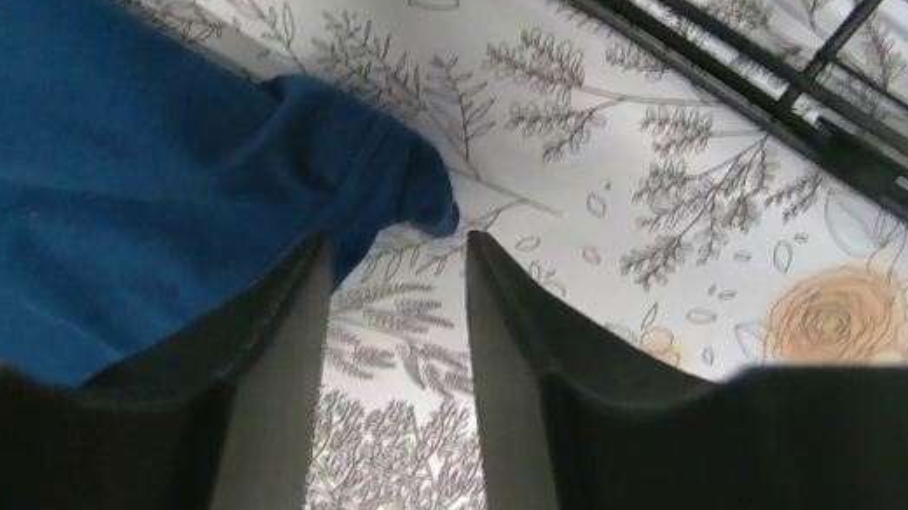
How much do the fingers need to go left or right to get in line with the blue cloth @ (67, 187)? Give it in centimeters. My estimate is 7.8 centimeters left.
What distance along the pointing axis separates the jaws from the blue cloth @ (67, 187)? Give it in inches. Approx. 0.6 inches.
